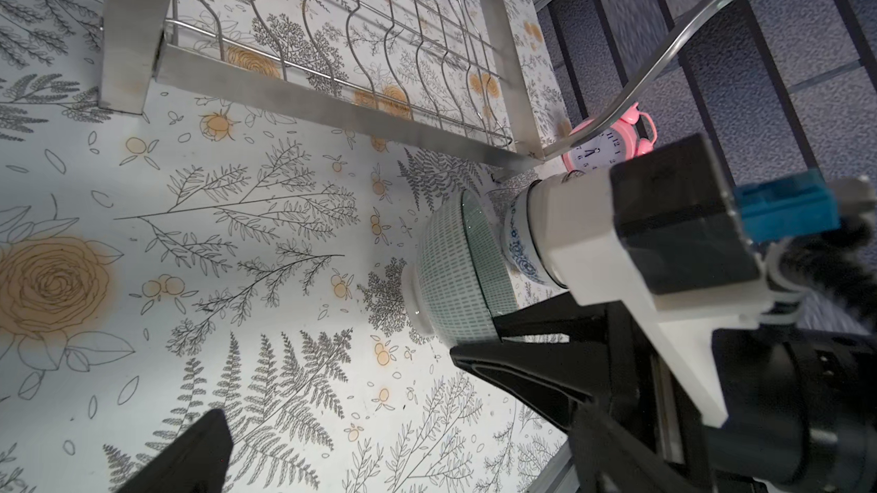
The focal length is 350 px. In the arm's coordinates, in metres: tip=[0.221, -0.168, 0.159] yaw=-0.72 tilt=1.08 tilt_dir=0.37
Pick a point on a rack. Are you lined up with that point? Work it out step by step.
Rack: pixel (130, 11)
Spot straight below the gripper: (230, 409)
Error right in the image ≈ -0.090 m
Error up in the image ≈ 0.139 m
Image right, in the arm's axes = (cos(yaw), sin(yaw)) = (cos(-0.72), sin(-0.72)) = (0.752, -0.659)
Image up, in the arm's axes = (-sin(yaw), cos(yaw)) = (0.659, 0.752)
Move = error right × image right + error up × image up = -0.090 × (0.752, -0.659) + 0.139 × (0.659, 0.752) = (0.024, 0.164) m
Target = tip + move = (0.221, -0.168) + (0.024, 0.164) = (0.245, -0.004) m
Length of the move = √(0.024² + 0.164²) = 0.166 m
Lined up (within 0.02 m)? 0.166 ≥ 0.02, so no
